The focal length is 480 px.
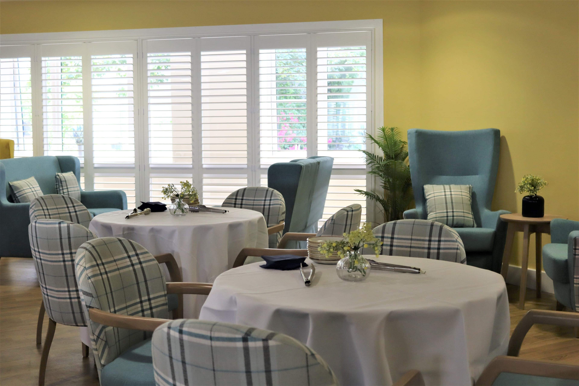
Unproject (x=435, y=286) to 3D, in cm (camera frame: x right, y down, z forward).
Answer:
(48, 31, 159)

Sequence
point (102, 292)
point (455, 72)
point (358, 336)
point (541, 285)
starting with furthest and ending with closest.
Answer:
point (455, 72)
point (541, 285)
point (102, 292)
point (358, 336)

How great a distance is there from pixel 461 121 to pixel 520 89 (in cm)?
84

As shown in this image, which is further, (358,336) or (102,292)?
(102,292)

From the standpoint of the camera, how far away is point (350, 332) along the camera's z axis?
54.2 inches

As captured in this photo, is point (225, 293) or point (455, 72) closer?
point (225, 293)

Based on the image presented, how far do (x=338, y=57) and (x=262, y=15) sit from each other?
1.10 meters

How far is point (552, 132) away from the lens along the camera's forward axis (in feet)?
13.6

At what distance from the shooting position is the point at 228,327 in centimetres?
90

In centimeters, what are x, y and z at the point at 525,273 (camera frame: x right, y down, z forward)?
(179, 61, 367)

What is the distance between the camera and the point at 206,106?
6.16m

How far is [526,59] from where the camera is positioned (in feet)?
14.4

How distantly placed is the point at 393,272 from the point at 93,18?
5.93 metres

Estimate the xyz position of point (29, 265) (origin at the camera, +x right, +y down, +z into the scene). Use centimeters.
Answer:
(-280, 78, 519)

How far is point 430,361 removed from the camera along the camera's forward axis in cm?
141

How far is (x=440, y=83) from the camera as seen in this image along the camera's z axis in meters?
5.50

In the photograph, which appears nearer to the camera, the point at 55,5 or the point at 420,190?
the point at 420,190

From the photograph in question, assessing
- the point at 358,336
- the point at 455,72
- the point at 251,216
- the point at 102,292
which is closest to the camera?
the point at 358,336

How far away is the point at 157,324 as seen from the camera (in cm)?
156

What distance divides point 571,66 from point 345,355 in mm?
3656

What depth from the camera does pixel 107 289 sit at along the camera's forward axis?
1.71m

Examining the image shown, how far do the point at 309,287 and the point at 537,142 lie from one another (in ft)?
11.6

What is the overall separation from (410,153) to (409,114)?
1005 mm
